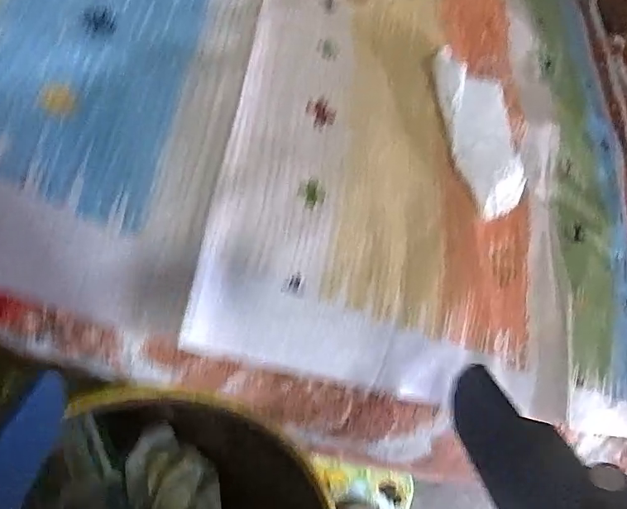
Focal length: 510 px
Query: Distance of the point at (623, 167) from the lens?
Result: 64.7 cm
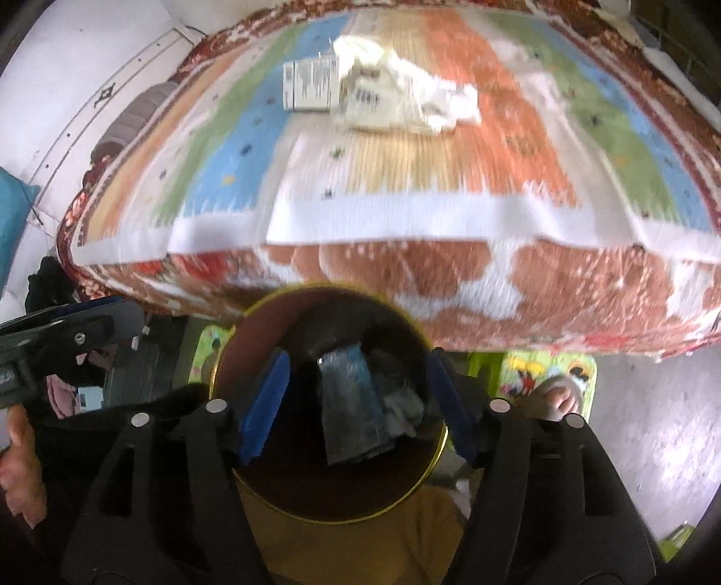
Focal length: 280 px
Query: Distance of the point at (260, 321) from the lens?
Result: 29.5 cm
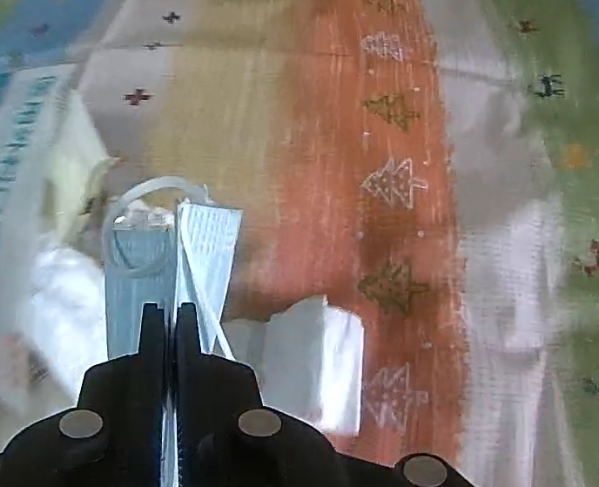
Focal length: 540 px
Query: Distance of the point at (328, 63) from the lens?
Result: 40.1 cm
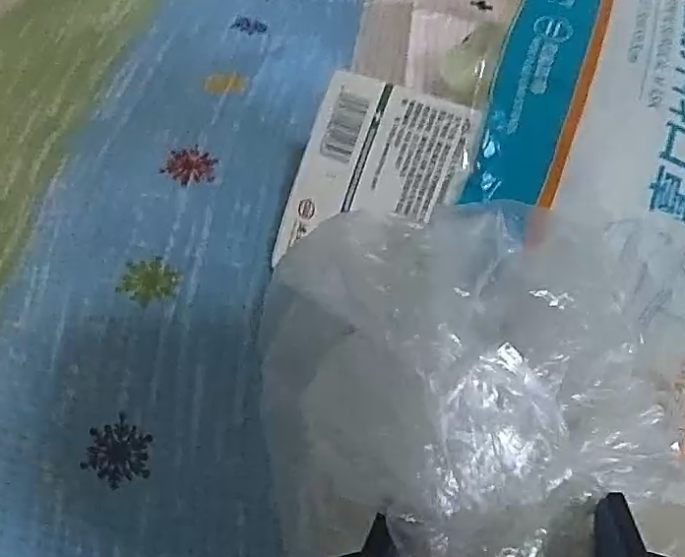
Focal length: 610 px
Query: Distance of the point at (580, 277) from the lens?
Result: 13.4 cm
